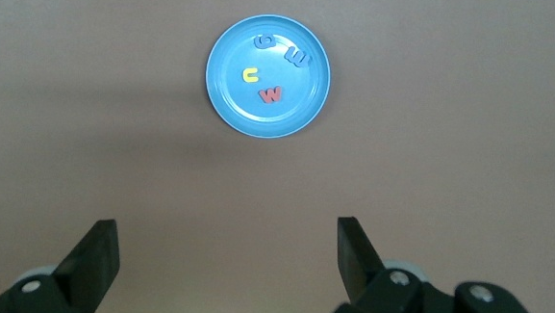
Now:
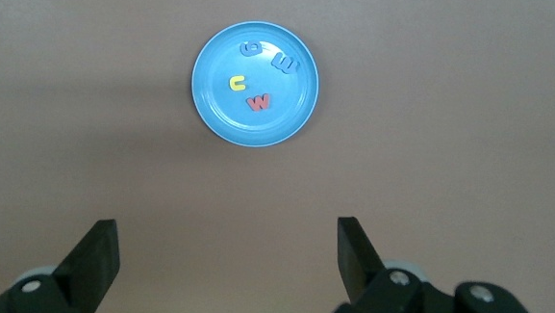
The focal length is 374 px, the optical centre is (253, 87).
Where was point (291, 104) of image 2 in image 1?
[302, 97]
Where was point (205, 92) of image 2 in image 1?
[218, 83]
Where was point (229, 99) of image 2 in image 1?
[242, 91]
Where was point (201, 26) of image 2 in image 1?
[216, 18]
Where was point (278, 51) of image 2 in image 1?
[291, 45]
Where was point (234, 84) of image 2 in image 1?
[247, 76]
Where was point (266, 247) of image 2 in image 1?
[273, 239]
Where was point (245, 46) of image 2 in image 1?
[259, 39]
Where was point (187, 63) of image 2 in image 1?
[201, 54]
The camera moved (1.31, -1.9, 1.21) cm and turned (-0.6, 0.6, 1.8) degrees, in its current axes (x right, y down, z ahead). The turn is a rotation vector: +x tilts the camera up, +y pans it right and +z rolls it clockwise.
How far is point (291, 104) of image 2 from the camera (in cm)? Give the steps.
Same point in image 1: (302, 97)
Lens distortion: small
With the camera's turn undone = (302, 97) rotated by (0.6, -0.6, -1.8) degrees = (298, 92)
Disparity in y = 92 − 104 = -12 px
Pixels from centre = 92 − 87 = 5 px
Depth = (focal length × move down − pixels from centre × move ahead) ÷ disparity = (374 × (-1.9) − 5 × 1.21) ÷ (-12) = (-710.6 − 6.05) ÷ (-12) = -716.65 ÷ (-12) = 59.7 cm
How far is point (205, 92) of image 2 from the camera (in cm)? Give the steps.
Same point in image 1: (218, 83)
Lens distortion: small
With the camera's turn undone = (218, 83) rotated by (0.6, -0.6, -1.8) degrees = (214, 80)
Disparity in y = 80 − 92 = -12 px
Pixels from centre = 80 − 87 = -7 px
Depth = (focal length × move down − pixels from centre × move ahead) ÷ disparity = (374 × (-1.9) − (-7) × 1.21) ÷ (-12) = (-710.6 − (-8.47)) ÷ (-12) = -702.13 ÷ (-12) = 58.5 cm
